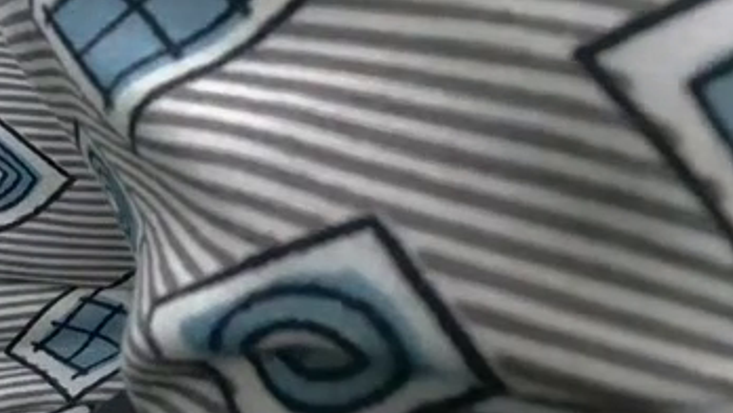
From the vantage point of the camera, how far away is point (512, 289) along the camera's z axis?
0.05 m

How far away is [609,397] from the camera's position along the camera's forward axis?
51 mm

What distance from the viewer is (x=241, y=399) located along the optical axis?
5.3cm

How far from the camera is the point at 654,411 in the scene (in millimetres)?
52

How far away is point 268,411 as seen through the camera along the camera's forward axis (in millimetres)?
53

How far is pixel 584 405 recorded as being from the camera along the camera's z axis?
51 mm

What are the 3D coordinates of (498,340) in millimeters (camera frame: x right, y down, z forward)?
(9, 9, 50)

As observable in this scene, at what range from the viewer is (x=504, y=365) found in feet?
0.17

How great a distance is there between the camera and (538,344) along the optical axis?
0.05 metres

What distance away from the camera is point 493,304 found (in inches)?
1.96
